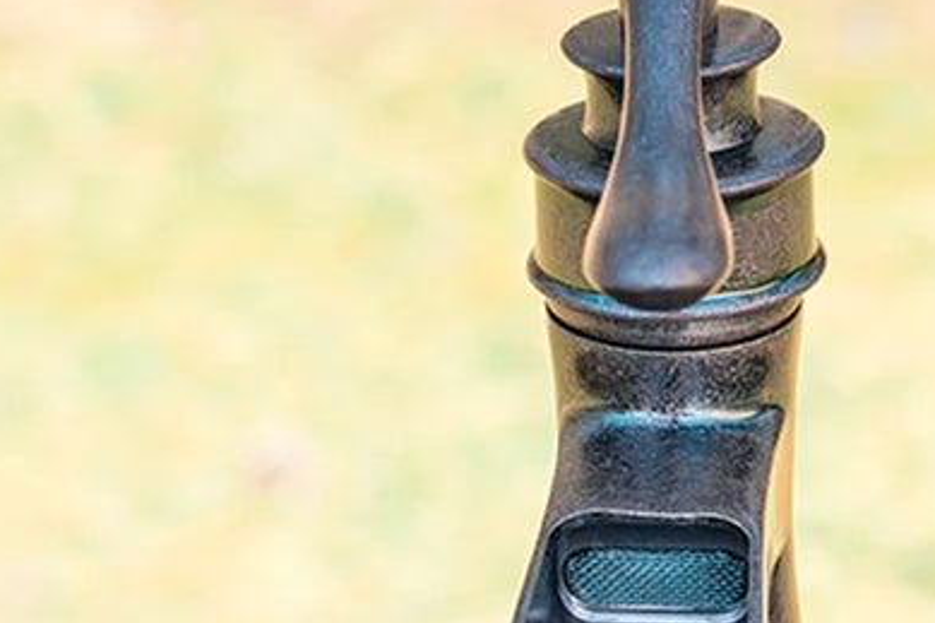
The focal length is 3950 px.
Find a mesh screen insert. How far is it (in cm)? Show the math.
Position in the image: (657, 580)
Endpoints: (563, 578), (746, 583)
Apparent span = √((746 - 563)² + (583 - 578)²) = 183 px
Real span ≈ 3.0 cm
Depth = focal length · real span / apparent span = 3950 · 3.0 / 183 = 64.8 cm
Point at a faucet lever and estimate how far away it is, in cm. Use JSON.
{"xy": [662, 116], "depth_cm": 58.5}
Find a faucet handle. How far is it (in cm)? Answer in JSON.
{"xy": [674, 155], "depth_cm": 58.2}
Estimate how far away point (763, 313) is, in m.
0.627
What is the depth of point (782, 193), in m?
0.624
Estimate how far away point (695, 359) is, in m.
0.626
